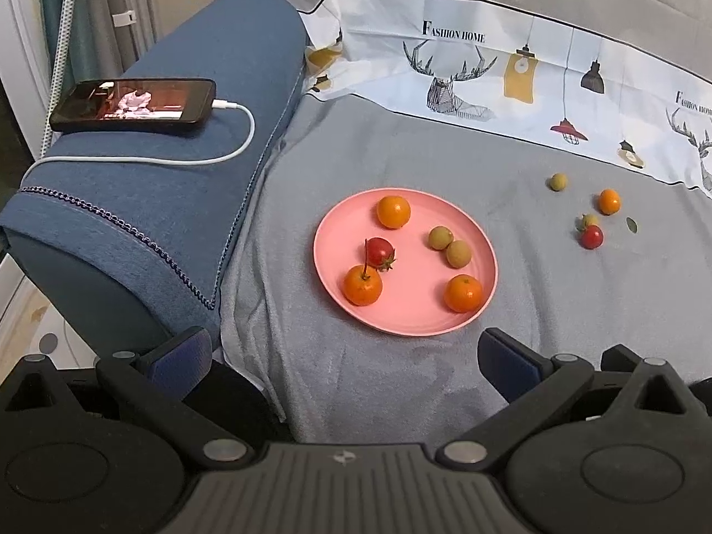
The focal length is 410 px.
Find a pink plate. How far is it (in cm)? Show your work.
Location: (411, 307)
Endpoints: (316, 232), (493, 291)
Span in pixels = √((493 − 316)² + (291 − 232)²) = 187 px
True span ≈ 20.0 cm
Depth = focal length × true span ÷ span in pixels = 410 × 20.0 ÷ 187 = 43.9 cm
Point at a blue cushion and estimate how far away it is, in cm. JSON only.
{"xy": [160, 230], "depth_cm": 29.2}
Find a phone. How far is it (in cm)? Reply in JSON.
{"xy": [139, 106], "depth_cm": 33.2}
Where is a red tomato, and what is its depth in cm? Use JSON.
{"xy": [381, 252], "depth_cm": 42.9}
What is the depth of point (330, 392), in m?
0.351
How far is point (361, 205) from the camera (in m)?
0.487
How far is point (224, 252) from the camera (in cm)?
39.7
